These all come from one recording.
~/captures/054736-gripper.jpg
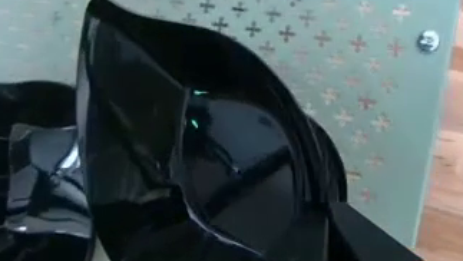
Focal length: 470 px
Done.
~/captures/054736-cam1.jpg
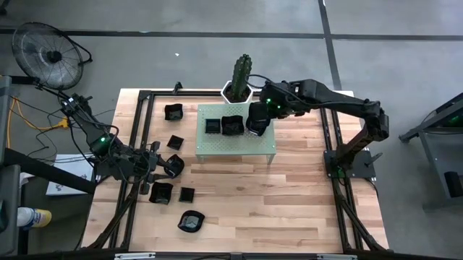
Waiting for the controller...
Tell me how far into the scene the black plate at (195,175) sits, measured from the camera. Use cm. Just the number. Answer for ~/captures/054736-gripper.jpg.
13.5
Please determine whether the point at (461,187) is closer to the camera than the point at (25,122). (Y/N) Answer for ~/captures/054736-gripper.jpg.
N
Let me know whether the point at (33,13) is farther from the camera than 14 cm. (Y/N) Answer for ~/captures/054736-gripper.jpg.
Y
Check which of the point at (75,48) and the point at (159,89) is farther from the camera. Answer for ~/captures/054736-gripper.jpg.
point at (75,48)
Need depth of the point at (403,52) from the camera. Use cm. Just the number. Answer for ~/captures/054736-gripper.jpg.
18.9
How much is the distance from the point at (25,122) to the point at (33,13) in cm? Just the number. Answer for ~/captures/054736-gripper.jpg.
5.8
